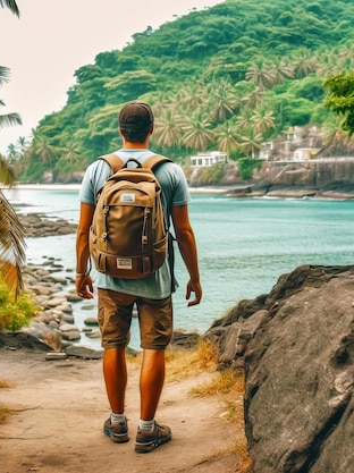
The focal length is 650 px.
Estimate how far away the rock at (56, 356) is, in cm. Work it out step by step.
Edge pixels: (44, 356), (68, 356)
True span: about 33.8 cm
Span in the image = 68 - 44 = 24 px
Distance from the camera = focal length * true span / span in the image = 650 * 33.8 / 24 = 915.4 cm
